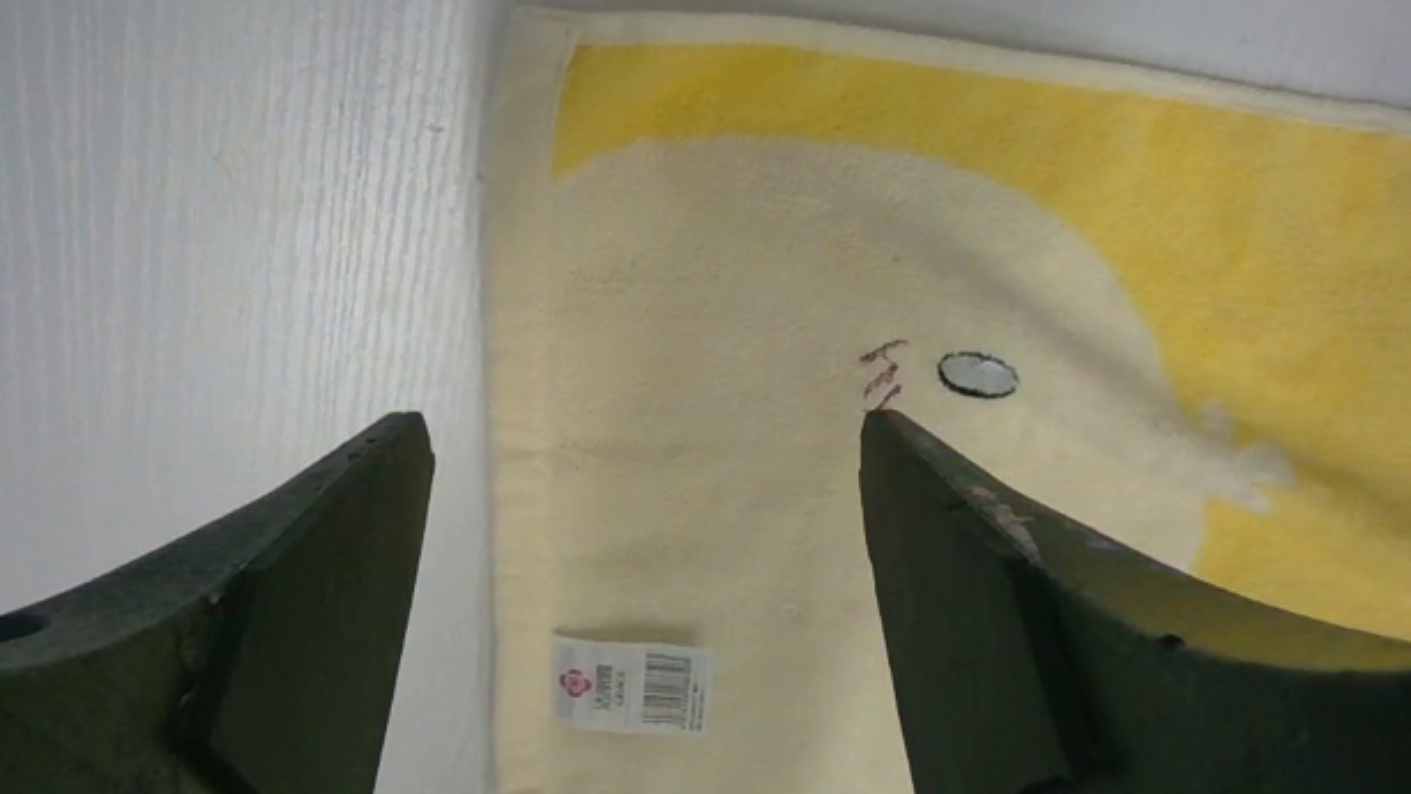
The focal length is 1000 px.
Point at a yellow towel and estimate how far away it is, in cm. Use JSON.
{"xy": [1225, 300], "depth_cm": 27.0}
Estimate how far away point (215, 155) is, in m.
0.24
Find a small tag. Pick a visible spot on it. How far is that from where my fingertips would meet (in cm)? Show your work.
Where the fingertips would meet: at (642, 427), depth ≈ 14.9 cm
Small tag: at (629, 689), depth ≈ 29.6 cm
Ahead = object depth - fingertip depth = 29.6 - 14.9 = 14.7 cm
Right of the fingertips ≈ -0.6 cm
Down from the fingertips ≈ 9.7 cm
Total distance = √(ahead² + right² + down²) = √(14.7² + (-0.6)² + 9.7²) = 17.6 cm
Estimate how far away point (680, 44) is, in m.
0.24
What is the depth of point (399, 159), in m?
0.24
